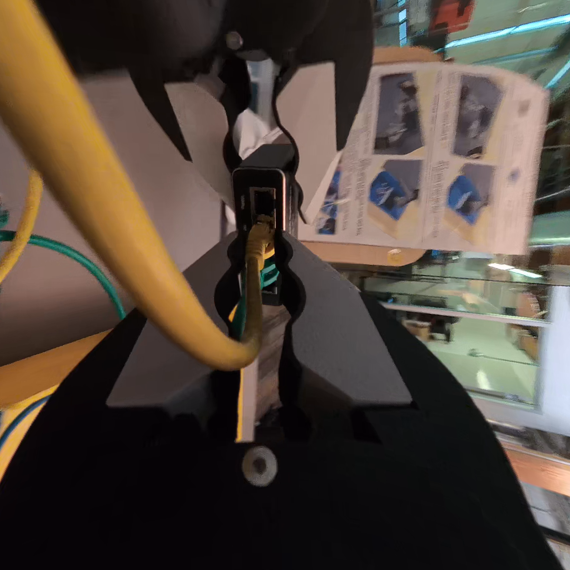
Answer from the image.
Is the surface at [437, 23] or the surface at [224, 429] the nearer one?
The surface at [224, 429].

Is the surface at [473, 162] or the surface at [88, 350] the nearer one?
The surface at [88, 350].

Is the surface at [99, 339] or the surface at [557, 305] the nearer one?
The surface at [99, 339].

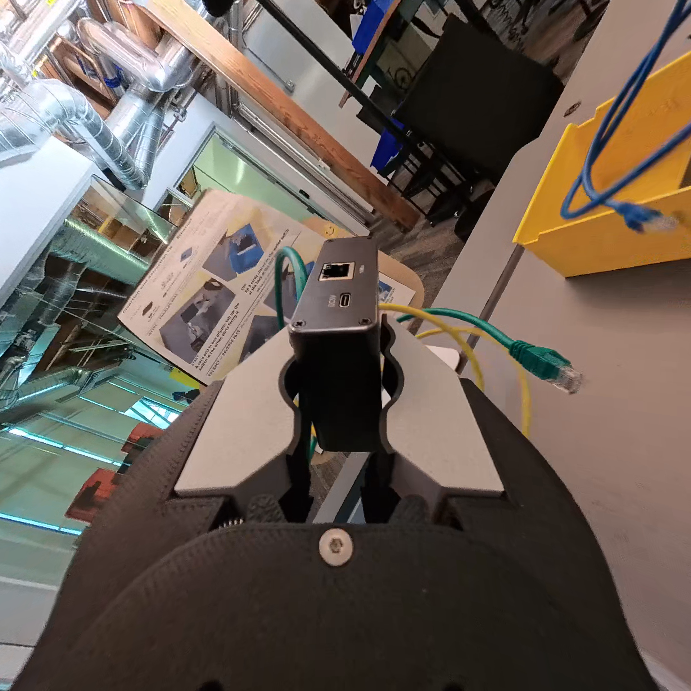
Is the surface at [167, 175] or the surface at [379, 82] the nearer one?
The surface at [379, 82].

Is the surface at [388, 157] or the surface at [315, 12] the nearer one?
The surface at [388, 157].

